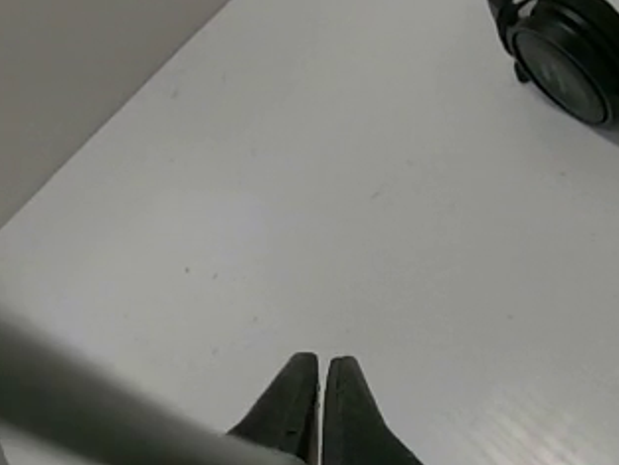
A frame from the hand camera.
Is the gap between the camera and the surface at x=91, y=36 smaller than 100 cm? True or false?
True.
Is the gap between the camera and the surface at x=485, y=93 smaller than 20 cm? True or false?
False.
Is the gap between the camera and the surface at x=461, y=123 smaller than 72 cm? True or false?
True.
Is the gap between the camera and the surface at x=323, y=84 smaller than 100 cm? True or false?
True.
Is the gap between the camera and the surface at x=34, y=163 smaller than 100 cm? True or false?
True.
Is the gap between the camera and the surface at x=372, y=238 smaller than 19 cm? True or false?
False.
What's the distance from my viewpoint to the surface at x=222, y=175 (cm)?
Roughly 52.4 cm.
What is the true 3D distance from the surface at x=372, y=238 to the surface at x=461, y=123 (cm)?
Roughly 8.3 cm.
